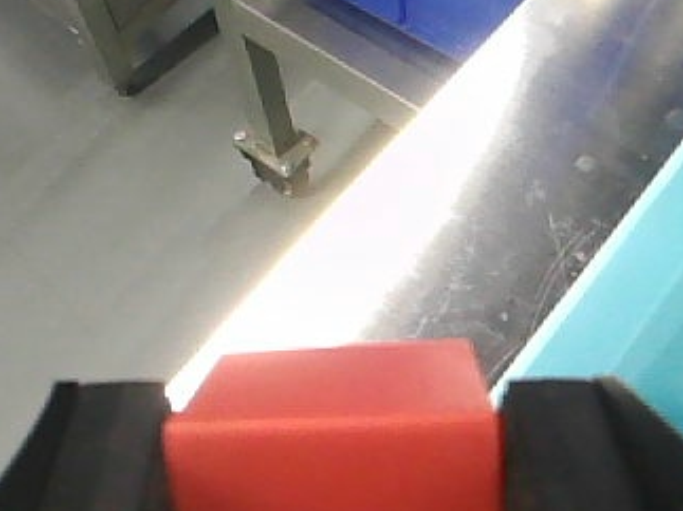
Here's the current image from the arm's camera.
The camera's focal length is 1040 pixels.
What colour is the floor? The floor is grey.
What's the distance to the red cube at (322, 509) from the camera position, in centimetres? 10.5 cm
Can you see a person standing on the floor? No, there is no person in view.
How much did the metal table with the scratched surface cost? I can't tell the table's cost from the photo.
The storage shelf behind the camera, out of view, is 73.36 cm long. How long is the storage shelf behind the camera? 73.36 cm
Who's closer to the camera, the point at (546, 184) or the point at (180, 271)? The point at (546, 184)
